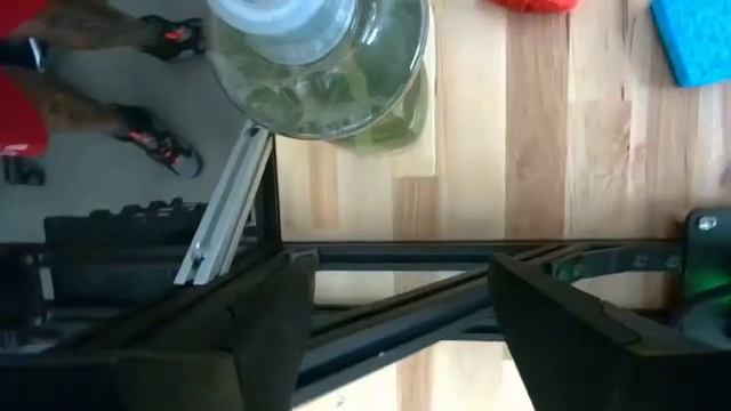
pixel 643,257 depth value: 0.26 m
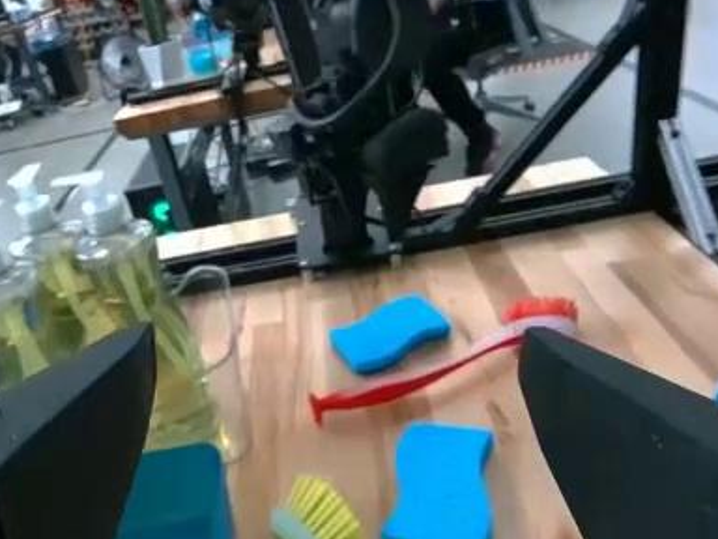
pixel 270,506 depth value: 0.48 m
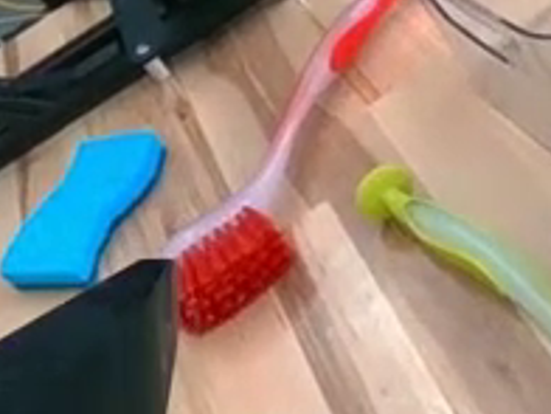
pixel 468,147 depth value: 0.45 m
